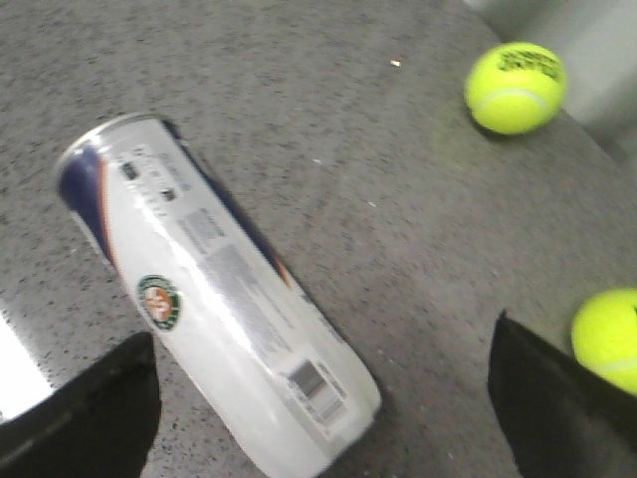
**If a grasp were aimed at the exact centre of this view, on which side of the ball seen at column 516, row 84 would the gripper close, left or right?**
left

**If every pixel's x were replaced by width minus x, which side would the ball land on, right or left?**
left

